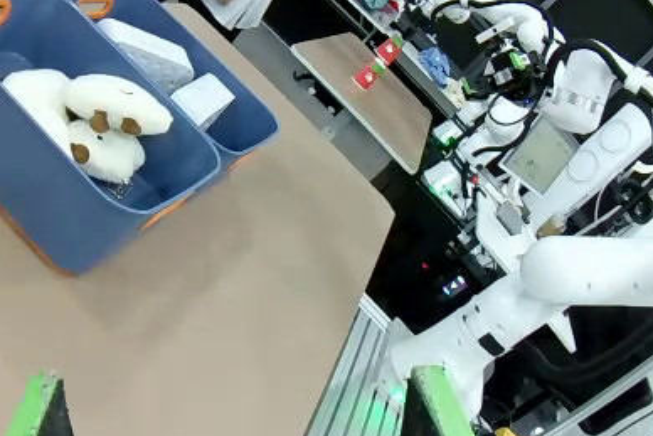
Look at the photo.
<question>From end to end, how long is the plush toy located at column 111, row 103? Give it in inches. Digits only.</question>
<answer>3.8</answer>
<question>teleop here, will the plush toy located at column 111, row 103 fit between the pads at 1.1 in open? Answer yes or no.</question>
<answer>no</answer>
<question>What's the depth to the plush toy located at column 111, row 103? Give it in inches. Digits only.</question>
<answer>21.0</answer>
